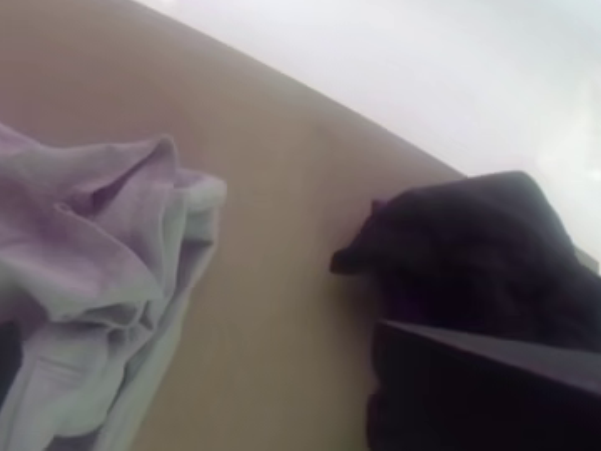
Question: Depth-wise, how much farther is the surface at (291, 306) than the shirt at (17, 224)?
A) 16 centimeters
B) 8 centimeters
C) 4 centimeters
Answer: B

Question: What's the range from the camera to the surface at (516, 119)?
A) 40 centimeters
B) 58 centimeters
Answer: B

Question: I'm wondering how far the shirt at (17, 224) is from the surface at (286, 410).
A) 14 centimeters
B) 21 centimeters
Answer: B

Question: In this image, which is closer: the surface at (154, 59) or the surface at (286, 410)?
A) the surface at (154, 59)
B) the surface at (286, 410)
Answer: B

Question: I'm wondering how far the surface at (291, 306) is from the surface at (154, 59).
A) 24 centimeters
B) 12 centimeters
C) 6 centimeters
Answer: A

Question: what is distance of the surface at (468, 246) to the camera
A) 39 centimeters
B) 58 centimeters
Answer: A

